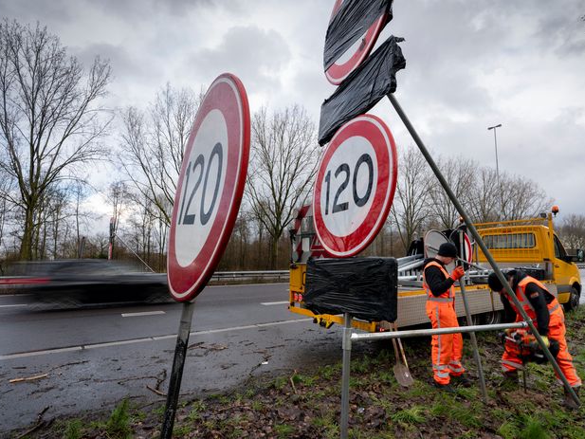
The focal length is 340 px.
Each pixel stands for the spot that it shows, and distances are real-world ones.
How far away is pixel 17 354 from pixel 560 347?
714cm

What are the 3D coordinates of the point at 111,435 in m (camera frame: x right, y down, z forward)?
(-1.42, 1.70, 2.71)

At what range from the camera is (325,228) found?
1772 millimetres

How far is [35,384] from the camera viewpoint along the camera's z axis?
404 cm

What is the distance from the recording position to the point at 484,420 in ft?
10.1

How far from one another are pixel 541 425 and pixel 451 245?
6.53 feet

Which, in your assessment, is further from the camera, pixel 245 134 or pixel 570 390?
pixel 570 390

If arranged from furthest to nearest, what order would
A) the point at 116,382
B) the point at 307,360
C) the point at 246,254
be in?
the point at 246,254 > the point at 307,360 > the point at 116,382

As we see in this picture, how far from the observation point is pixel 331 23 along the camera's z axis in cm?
194

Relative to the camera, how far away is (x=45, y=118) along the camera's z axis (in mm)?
16741

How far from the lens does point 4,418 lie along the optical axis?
3.22 meters

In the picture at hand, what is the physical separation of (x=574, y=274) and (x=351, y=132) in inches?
413

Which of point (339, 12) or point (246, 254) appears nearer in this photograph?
point (339, 12)

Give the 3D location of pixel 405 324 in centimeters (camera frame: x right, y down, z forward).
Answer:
(159, 148, 477)

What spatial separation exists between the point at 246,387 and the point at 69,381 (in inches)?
84.6

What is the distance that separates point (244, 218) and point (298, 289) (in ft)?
67.9

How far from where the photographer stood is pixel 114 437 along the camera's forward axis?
2.68m

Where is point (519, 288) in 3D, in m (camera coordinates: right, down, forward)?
(2.63, 0.80, 3.91)

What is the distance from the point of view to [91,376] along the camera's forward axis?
430 cm

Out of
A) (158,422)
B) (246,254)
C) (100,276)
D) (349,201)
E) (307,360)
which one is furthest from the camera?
(246,254)

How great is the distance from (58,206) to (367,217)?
876 inches

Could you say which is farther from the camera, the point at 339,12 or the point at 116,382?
the point at 116,382

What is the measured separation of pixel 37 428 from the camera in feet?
9.86
